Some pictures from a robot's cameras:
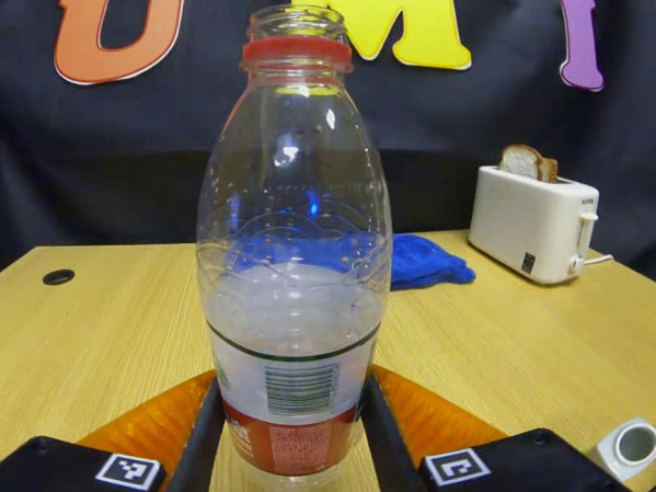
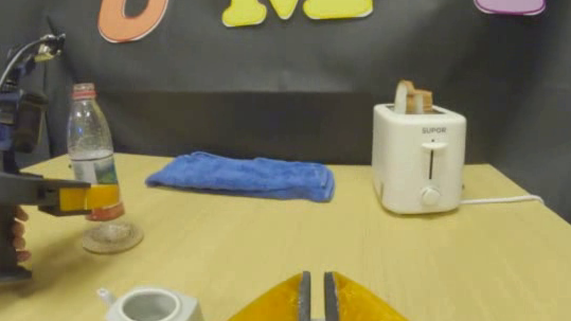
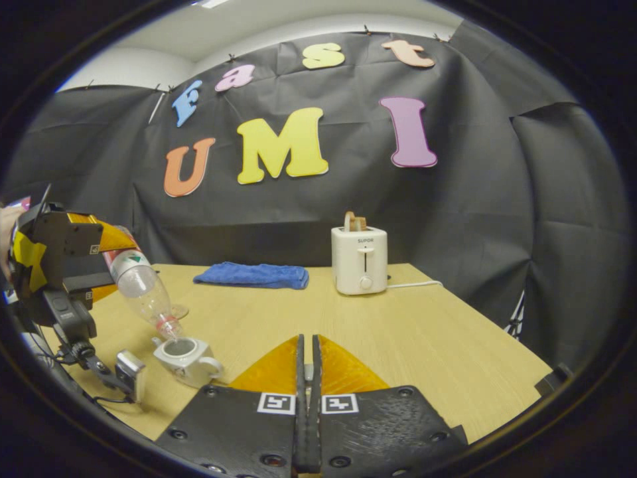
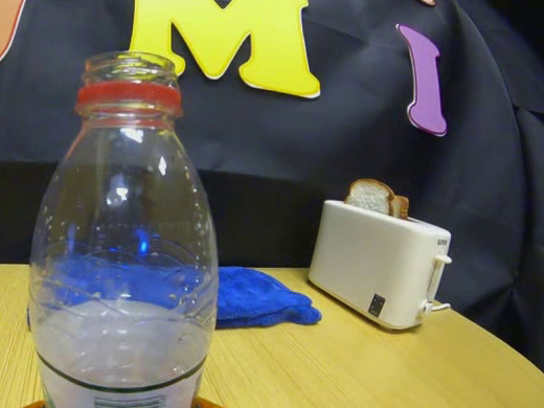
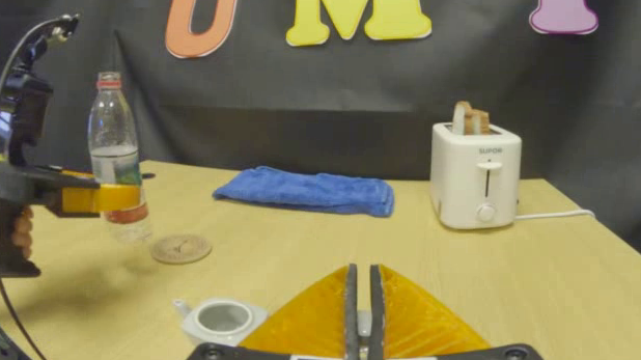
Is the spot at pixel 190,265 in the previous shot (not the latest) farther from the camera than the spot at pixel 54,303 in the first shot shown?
no
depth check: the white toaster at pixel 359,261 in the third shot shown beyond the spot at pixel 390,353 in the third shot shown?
yes
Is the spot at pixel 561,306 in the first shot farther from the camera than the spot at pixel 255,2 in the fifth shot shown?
no
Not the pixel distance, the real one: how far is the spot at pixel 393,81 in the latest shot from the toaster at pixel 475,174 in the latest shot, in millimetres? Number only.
322
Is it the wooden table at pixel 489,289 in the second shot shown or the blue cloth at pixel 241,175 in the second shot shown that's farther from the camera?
blue cloth
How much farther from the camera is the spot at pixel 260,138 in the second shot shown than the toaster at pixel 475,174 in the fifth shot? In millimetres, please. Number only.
321
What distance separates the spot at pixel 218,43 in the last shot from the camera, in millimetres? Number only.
802
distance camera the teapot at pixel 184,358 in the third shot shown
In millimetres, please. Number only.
151
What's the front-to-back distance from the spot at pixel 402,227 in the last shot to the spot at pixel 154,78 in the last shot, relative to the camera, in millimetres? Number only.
377
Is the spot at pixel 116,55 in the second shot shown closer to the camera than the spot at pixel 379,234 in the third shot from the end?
no
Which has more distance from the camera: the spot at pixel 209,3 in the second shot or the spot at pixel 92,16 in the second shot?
spot at pixel 92,16 in the second shot
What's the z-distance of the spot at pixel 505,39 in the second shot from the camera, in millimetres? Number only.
501
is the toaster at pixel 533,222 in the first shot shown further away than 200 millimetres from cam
yes
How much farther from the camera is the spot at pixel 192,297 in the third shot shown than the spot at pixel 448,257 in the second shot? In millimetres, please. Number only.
114
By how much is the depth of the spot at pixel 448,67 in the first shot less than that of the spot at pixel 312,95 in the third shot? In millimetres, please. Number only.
118
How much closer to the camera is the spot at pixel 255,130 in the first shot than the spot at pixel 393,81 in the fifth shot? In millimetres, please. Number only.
566
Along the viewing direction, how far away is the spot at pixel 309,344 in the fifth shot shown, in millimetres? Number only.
92
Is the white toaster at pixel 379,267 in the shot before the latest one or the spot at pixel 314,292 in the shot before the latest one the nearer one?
white toaster at pixel 379,267 in the shot before the latest one
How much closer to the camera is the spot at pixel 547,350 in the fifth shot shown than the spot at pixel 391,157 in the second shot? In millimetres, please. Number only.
264
